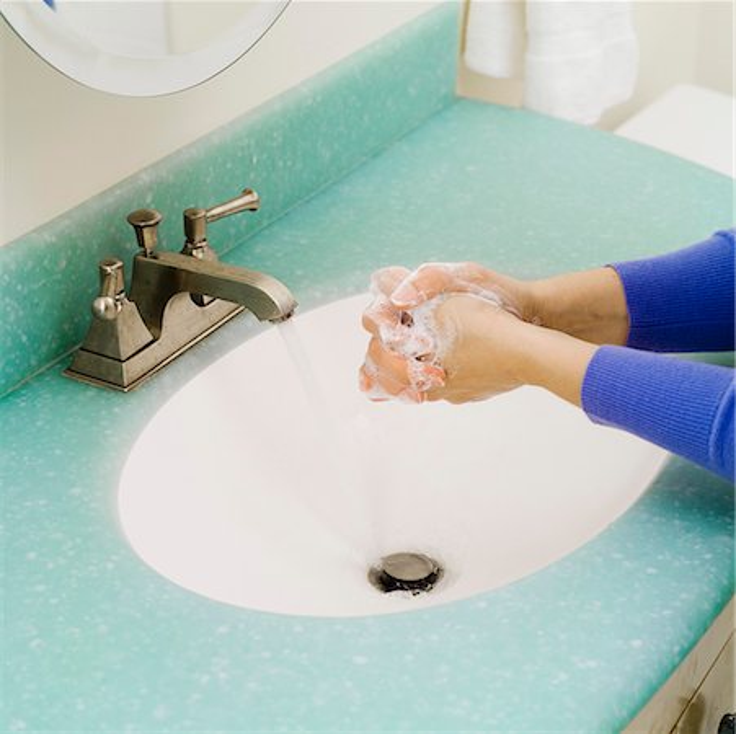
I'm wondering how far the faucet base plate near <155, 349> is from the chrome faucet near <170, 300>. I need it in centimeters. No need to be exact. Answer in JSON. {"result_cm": 4}
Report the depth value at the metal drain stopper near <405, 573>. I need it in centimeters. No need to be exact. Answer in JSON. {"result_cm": 149}
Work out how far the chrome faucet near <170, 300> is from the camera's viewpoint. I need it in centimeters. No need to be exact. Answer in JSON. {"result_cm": 152}
